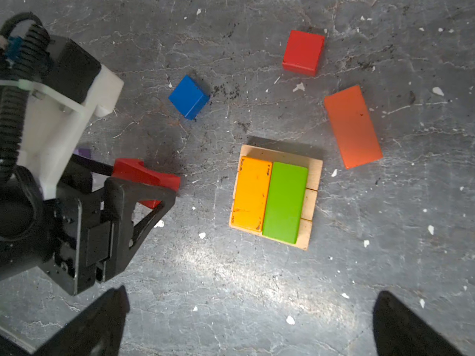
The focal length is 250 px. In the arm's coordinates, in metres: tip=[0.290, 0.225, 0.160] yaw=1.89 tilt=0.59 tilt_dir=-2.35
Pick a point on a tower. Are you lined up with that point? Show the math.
Tower: pixel (269, 204)
Spot straight below the gripper: (288, 229)
Error right in the picture ≈ -0.016 m
Error up in the picture ≈ 0.018 m
Picture right, in the arm's axes = (cos(yaw), sin(yaw)) = (cos(1.89), sin(1.89)) = (-0.314, 0.949)
Picture up, in the arm's axes = (-sin(yaw), cos(yaw)) = (-0.949, -0.314)
Move = error right × picture right + error up × picture up = -0.016 × (-0.314, 0.949) + 0.018 × (-0.949, -0.314) = (-0.012, -0.021) m
Goal = tip + move = (0.290, 0.225) + (-0.012, -0.021) = (0.278, 0.204) m
Distance to move = √((-0.012)² + (-0.021)²) = 0.024 m
Lined up (within 0.02 m)? 0.024 ≥ 0.02, so no
